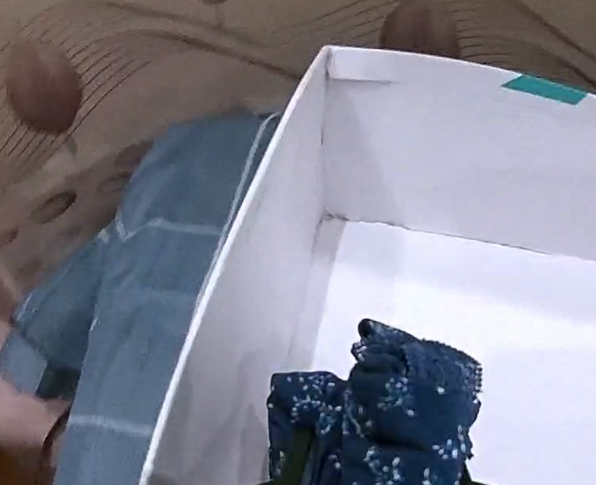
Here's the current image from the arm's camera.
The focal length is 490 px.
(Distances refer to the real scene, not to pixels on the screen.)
From pixel (136, 124), how far is pixel (121, 10)? Reply in plain English. -> Around 10.2 centimeters.
From pixel (424, 322), how far is pixel (111, 479)? Reply in plain English. -> Around 17.5 centimeters.
From pixel (367, 36), how far is pixel (77, 46)? Reply in plain English. -> Around 21.6 centimeters.
depth of pixel (77, 46)
Reply in plain English. -> 32.4 centimeters, roughly.
Camera-to-pixel (367, 36) range? Reply in plain English. -> 32.7 centimeters.
